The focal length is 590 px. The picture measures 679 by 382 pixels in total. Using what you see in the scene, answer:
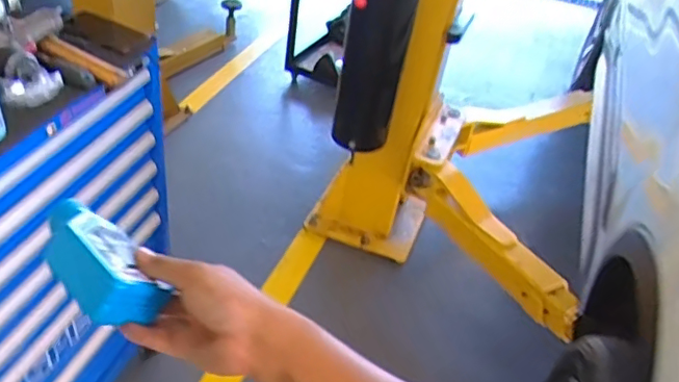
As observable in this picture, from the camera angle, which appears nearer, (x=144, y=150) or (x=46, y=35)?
(x=46, y=35)

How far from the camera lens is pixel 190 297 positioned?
451mm

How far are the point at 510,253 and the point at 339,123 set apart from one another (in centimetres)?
60.2

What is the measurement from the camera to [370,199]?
2119 mm

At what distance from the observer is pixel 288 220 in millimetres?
2150

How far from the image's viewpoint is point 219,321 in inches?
17.50

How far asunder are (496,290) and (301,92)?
4.584 ft

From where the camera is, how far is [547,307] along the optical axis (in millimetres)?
1631

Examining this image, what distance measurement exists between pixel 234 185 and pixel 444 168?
790mm

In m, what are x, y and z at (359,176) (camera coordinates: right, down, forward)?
(0.066, -0.050, 2.099)

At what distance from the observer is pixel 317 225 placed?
2123mm

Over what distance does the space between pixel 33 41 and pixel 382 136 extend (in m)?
1.00

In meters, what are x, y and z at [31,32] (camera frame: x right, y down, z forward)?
(-0.531, -0.273, 1.000)

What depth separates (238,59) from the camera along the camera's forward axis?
113.72 inches

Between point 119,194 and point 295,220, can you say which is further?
point 295,220

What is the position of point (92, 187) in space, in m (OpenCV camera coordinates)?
(-0.482, -0.007, 1.121)

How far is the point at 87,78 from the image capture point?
97.0 centimetres

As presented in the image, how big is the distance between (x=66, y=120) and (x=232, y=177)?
4.317 ft

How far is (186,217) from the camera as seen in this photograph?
6.869 ft

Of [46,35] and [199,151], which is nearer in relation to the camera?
[46,35]

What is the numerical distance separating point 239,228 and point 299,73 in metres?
1.04

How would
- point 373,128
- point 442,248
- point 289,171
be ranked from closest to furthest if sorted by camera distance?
point 373,128 < point 442,248 < point 289,171

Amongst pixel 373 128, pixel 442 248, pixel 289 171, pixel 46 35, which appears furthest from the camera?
pixel 289 171
